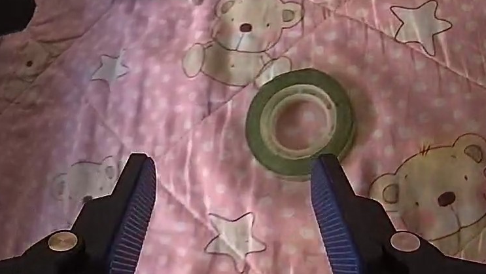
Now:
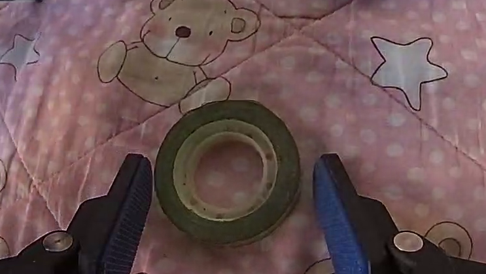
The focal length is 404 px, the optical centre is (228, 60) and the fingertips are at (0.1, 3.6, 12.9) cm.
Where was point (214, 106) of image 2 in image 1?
[281, 78]
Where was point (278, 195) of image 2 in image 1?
[340, 132]
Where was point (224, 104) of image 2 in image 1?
[289, 75]
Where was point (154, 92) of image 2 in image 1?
[232, 77]
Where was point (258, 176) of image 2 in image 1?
[323, 122]
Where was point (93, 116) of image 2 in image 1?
[186, 104]
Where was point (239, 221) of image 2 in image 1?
[314, 156]
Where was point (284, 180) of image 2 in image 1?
[342, 120]
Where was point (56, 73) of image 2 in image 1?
[147, 77]
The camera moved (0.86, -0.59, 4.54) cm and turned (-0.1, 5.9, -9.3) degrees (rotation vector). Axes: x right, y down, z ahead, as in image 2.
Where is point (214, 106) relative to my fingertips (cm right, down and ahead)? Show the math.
Same point in image 1: (281, 78)
Lens distortion: small
Corrected for the turn = (281, 78) rotated by (0.1, -5.9, 9.3) degrees = (236, 82)
Shift in y = 82 - 106 = -24 px
Pixels from centre = 82 - 60 = 22 px
Depth = (focal length * move down - pixels from centre * move ahead) / shift = (404 * (-0.59) - 22 * 4.54) / (-24) = (-238.36 - 99.88) / (-24) = -338.24 / (-24) = 14.1 cm
Right of the camera = (x - centre x) * depth / focal length = (214 - 228) * 14.1 / 404 = -0.5 cm
Down from the camera = (y - centre y) * depth / focal length = (106 - 60) * 14.1 / 404 = 1.6 cm
From the fingertips = (right, down, depth) - fingertips = (-0.5, 1.6, 14.1) - (0.1, 3.6, 12.9) = (-0.6, -2.0, 1.2) cm
Would closing now pinch that exact spot? no
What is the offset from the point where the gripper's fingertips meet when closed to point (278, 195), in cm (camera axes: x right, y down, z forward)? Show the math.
Same point in image 1: (340, 132)
Lens distortion: small
Corrected for the turn = (340, 132) rotated by (0.1, -5.9, 9.3) degrees = (284, 143)
Shift in y = 143 - 195 = -52 px
Pixels from centre = 143 - 60 = 83 px
Depth = (focal length * move down - pixels from centre * move ahead) / shift = (404 * (-0.59) - 83 * 4.54) / (-52) = (-238.36 - 376.82) / (-52) = -615.18 / (-52) = 11.8 cm
Right of the camera: about 1.5 cm
Down from the camera: about 4.1 cm
From the fingertips = (right, down, depth) - fingertips = (1.5, 4.1, 11.8) - (0.1, 3.6, 12.9) = (1.4, 0.5, -1.1) cm
Would closing now pinch that exact spot? yes
